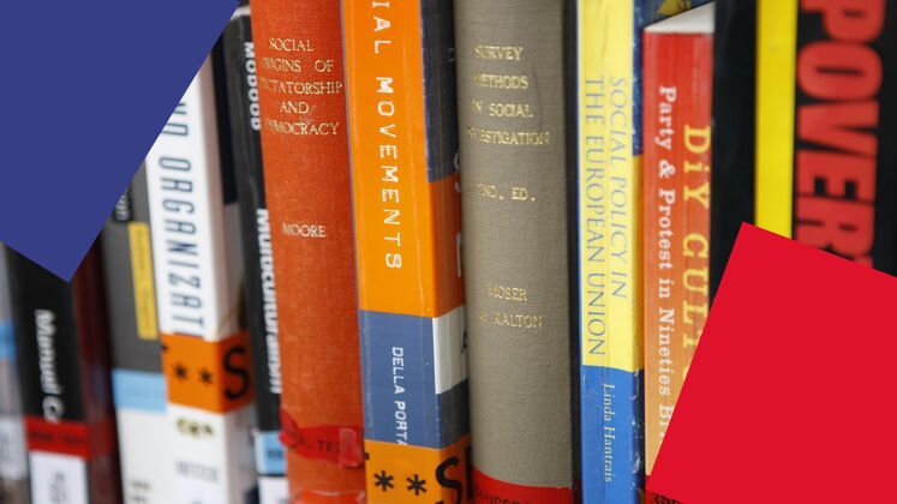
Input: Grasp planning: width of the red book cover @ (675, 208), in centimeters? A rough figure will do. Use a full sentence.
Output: The real-world width of the red book cover @ (675, 208) is close to 2 centimeters.
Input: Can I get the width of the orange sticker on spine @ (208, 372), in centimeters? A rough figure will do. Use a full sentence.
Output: The orange sticker on spine @ (208, 372) has a width of 4 centimeters.
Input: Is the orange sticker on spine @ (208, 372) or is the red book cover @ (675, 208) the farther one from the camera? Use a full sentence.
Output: Of the pair the orange sticker on spine @ (208, 372) and the red book cover @ (675, 208), the one farther out is the orange sticker on spine.
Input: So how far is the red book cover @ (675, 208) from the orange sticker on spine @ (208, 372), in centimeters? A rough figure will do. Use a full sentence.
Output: The vector from the red book cover @ (675, 208) to the orange sticker on spine @ (208, 372) has a length of 22 centimeters.
